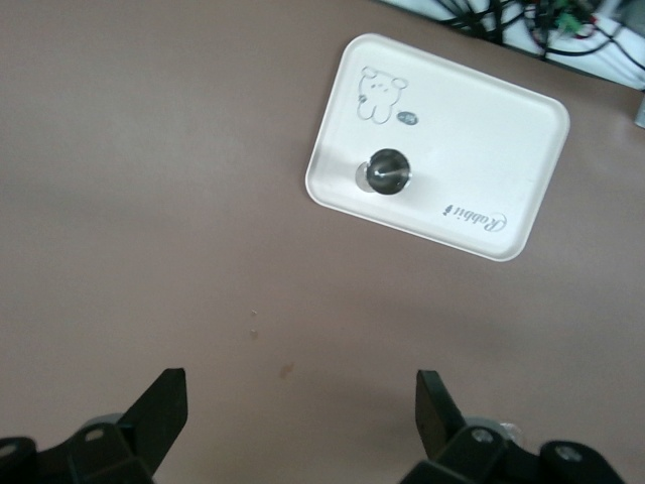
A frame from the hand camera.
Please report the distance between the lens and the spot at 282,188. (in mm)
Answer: Depth: 512 millimetres.
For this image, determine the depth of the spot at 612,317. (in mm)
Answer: Somewhere near 555 millimetres.
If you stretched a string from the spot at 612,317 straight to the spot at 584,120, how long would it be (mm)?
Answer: Approximately 280 millimetres.
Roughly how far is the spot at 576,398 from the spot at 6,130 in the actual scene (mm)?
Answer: That's roughly 860 millimetres.
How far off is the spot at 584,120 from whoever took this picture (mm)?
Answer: Depth: 515 millimetres.
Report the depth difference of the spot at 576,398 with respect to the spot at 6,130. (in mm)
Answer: About 82 millimetres further away.
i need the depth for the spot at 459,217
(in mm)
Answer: Estimated at 525 millimetres.
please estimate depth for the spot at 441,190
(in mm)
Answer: 519 millimetres or so.
